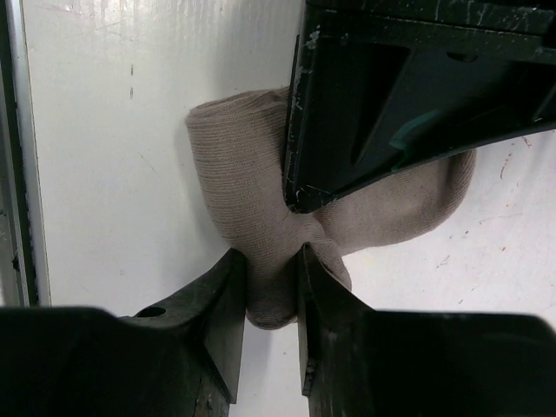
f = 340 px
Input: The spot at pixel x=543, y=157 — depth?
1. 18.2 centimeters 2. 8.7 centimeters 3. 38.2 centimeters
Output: 1. 18.2 centimeters
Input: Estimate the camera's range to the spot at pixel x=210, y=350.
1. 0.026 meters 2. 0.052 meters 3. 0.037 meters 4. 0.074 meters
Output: 4. 0.074 meters
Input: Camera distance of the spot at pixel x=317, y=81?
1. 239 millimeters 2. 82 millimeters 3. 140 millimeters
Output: 2. 82 millimeters
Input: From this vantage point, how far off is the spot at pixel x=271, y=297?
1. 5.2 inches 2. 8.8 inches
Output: 1. 5.2 inches
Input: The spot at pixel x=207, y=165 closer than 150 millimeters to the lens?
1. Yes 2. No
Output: 1. Yes
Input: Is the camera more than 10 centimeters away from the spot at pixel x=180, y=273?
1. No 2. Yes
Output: 2. Yes
